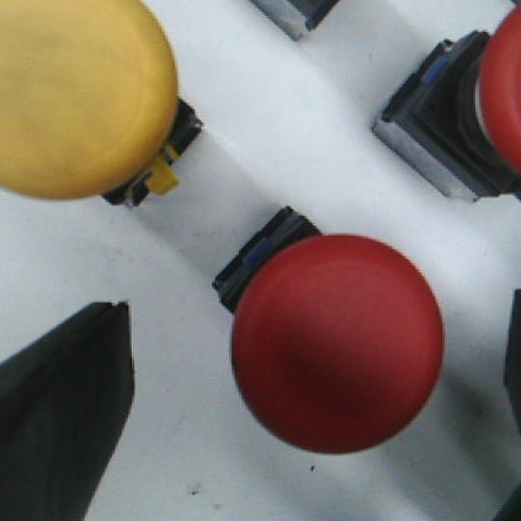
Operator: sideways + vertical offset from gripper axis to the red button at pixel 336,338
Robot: Just 0.3 centimetres right and 1.2 centimetres up.
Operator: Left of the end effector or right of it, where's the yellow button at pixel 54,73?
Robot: The answer is left.
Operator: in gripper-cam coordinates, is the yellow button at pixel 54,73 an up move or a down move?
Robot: Up, as the camera sees it.
